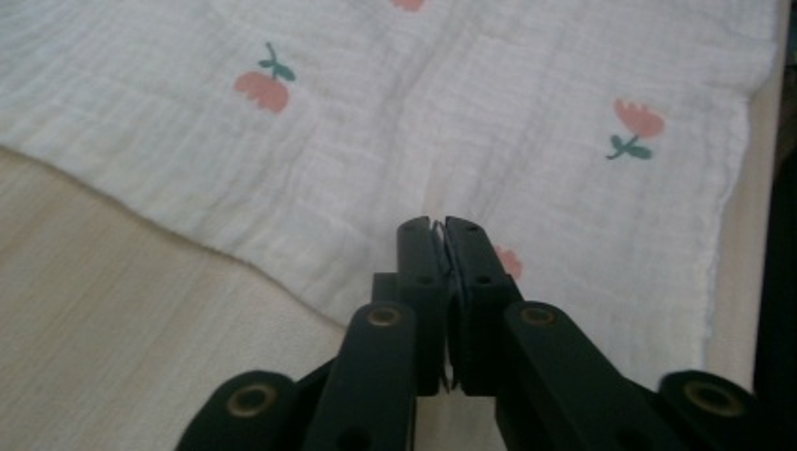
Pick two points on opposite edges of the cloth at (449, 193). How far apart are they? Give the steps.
Actual size ≈ 20.2 cm
Opposite edges: (104, 193), (730, 193)
Size in the image = 730 - 104 = 626 px
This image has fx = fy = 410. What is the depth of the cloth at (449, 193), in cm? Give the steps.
Distance = focal length * actual size / size in the image = 410 * 20.2 / 626 = 13.2 cm
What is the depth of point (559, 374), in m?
0.056
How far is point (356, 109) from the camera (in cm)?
13.8
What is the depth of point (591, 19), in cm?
16.9
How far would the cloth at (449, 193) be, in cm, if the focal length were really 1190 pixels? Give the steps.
Distance = focal length * actual size / size in the image = 1190 * 20.2 / 626 = 38.4 cm
